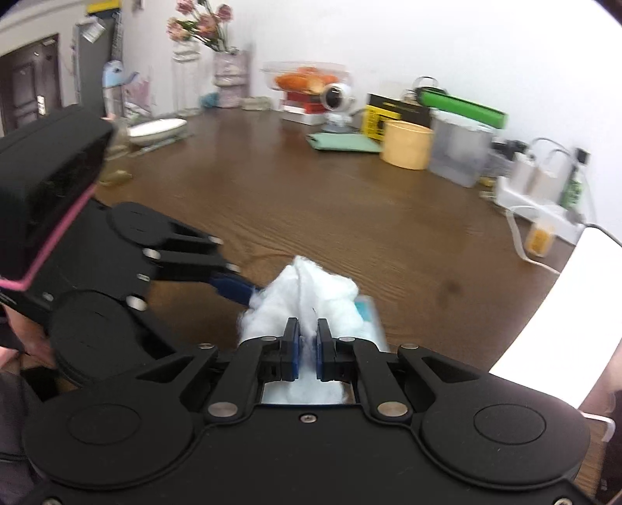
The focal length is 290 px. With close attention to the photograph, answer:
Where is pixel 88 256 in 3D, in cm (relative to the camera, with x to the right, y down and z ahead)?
(-10.9, 0.1, 11.6)

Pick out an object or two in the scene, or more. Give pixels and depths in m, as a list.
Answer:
- white cotton wad [307, 297]: 0.154 m

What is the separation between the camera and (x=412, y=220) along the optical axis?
13.51 inches

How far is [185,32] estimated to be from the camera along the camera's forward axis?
2.510ft

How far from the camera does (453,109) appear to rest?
40.7cm

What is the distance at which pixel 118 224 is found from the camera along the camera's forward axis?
143mm

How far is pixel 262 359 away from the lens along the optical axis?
8.7 centimetres

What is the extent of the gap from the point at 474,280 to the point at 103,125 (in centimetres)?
32.2

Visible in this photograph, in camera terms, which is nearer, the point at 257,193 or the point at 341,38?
the point at 257,193

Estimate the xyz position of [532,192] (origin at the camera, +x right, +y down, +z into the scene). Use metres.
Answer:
(0.359, -0.099, 0.348)

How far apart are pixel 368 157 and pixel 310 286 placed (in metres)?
0.440

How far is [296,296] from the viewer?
0.522ft

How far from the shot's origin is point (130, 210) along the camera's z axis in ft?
0.522

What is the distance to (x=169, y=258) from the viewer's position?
0.156 m

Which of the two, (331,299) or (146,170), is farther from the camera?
(146,170)

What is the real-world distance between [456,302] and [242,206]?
26.3cm

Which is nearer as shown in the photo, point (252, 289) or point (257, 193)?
point (252, 289)

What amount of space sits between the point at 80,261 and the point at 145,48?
2.354 metres
